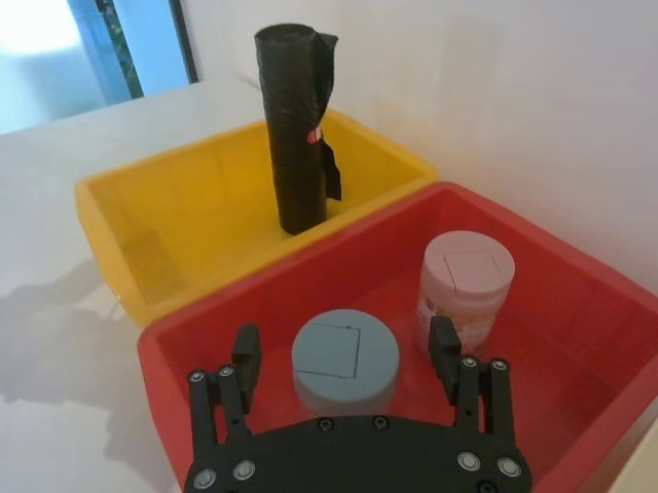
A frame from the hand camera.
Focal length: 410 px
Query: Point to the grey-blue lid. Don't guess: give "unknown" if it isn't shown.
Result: x=344, y=359
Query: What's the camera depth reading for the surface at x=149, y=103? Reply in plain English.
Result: Approximately 0.576 m.
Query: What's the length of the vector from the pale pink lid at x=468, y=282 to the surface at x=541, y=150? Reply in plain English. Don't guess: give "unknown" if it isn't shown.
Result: About 0.145 m, straight-line.
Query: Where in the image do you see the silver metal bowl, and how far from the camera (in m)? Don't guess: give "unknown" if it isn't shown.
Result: unknown
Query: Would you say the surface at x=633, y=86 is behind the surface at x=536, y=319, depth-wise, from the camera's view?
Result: No.
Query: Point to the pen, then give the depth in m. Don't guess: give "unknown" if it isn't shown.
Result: unknown
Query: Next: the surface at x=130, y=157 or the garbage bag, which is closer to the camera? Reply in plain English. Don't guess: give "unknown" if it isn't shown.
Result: the garbage bag
